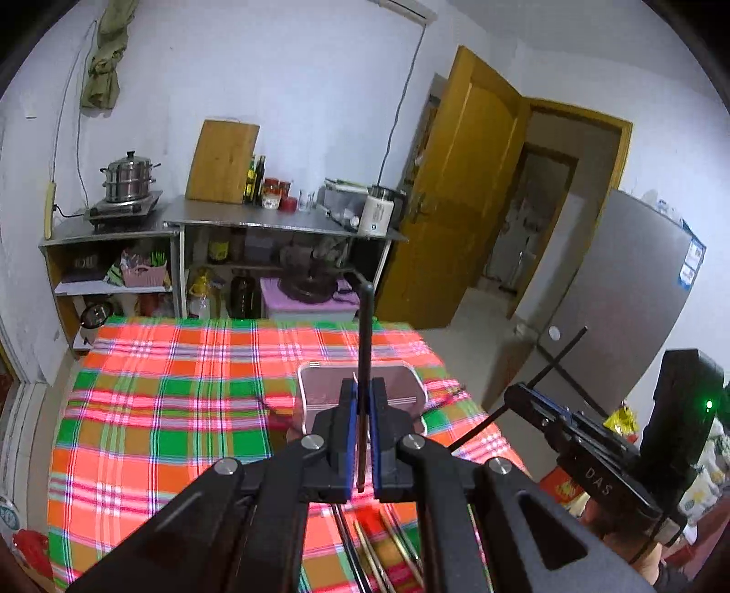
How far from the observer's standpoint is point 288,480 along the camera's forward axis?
61 mm

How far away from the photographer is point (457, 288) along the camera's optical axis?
81.33 inches

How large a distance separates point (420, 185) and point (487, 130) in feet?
2.086

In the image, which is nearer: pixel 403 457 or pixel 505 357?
pixel 403 457

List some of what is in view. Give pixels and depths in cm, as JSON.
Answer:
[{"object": "pink utensil holder", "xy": [325, 385], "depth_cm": 33.0}]

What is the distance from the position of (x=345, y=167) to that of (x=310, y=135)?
11.73 inches

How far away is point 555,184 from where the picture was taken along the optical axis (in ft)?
8.197

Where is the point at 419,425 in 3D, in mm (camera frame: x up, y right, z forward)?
(-137, 72, 320)

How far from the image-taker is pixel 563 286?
7.505 feet

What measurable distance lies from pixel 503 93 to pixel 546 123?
1627 millimetres

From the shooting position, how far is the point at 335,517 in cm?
28.1

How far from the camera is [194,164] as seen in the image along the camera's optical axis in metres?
1.113

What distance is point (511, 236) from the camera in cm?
338.1

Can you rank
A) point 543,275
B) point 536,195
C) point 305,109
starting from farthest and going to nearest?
point 536,195 > point 543,275 > point 305,109

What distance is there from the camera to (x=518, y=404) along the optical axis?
6.66 inches

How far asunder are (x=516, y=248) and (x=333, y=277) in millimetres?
3145

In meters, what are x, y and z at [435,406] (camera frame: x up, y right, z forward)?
(-0.173, 0.139, 0.490)

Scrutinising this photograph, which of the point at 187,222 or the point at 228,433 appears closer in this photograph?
the point at 228,433
